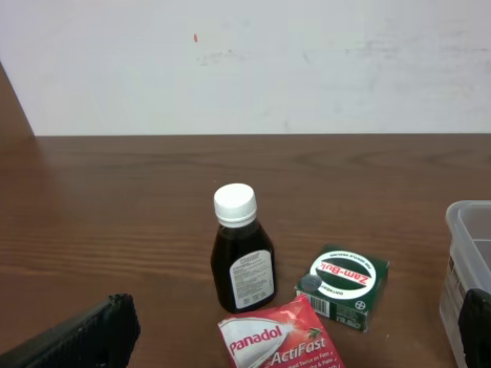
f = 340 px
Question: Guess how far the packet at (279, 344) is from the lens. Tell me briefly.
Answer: The depth is 9 in.

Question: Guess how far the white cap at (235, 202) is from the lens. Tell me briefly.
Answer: The depth is 10 in.

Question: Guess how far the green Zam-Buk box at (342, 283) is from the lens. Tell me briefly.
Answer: The depth is 11 in.

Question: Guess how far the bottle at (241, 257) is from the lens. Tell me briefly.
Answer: The depth is 10 in.

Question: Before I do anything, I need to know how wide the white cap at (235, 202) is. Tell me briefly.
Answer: About 1 in across.

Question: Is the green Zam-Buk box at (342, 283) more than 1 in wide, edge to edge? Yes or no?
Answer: yes

